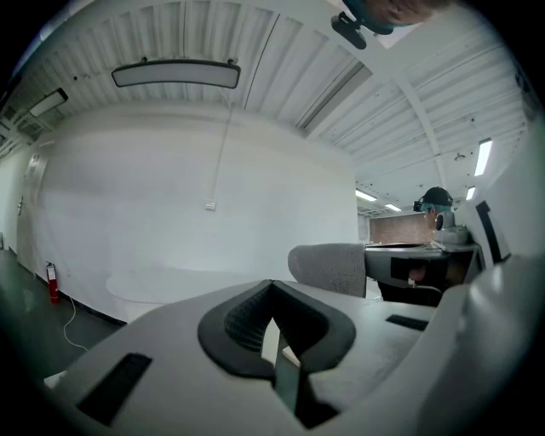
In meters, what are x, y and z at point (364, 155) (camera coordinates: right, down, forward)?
(1.722, -1.150, 1.944)

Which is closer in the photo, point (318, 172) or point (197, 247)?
point (197, 247)

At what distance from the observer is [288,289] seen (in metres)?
0.091

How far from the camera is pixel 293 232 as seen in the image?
4.438 ft

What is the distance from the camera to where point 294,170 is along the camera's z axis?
144.3 centimetres

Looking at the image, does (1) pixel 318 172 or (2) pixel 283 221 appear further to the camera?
(1) pixel 318 172

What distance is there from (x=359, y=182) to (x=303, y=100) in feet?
8.943

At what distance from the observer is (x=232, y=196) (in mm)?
1163

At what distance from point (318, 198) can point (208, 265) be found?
1.413 meters

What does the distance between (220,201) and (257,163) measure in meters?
0.555

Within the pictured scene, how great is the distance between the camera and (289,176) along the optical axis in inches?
55.52

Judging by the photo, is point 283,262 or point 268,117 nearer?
point 283,262

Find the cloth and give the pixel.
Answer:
[329,268]

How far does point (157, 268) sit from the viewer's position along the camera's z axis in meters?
0.834

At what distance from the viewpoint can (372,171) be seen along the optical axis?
2373 millimetres

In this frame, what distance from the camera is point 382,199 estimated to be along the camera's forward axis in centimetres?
364.3

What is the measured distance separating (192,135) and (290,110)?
1.182 metres

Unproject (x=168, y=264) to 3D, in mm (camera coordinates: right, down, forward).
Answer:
(-885, 407, 898)
